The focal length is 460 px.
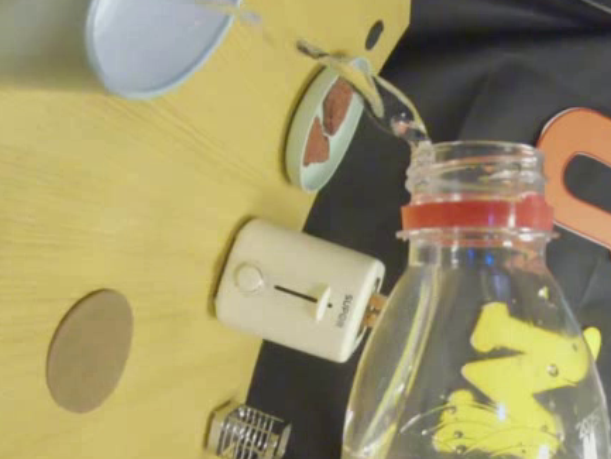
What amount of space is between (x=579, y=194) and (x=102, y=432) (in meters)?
0.897

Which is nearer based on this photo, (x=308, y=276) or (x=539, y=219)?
(x=539, y=219)

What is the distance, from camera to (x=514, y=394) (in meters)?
0.067

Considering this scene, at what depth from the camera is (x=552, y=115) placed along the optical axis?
0.818 metres

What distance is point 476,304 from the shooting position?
0.250ft

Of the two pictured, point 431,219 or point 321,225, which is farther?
point 321,225

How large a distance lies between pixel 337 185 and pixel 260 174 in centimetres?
34.5

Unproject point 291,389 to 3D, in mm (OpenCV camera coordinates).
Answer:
(-40, 328, 813)

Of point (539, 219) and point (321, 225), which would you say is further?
point (321, 225)

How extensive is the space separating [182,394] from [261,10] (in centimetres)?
43.7

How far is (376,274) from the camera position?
1.553ft

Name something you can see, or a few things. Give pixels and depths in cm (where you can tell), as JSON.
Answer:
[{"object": "round brown coaster", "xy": [89, 349], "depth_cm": 29.8}, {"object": "pale cup", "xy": [127, 4]}, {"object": "bottle", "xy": [477, 400], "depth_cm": 6.9}, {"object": "small round dish", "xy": [325, 127], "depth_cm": 60.0}, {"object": "thin stream", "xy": [353, 68]}]

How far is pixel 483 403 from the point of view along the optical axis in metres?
0.069

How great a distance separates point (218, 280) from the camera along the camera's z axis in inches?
19.80

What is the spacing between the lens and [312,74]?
1.687 feet

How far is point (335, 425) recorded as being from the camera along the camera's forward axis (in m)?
0.797

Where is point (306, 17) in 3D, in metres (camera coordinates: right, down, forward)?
(-0.020, -0.240, 0.420)

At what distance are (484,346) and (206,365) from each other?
514 millimetres
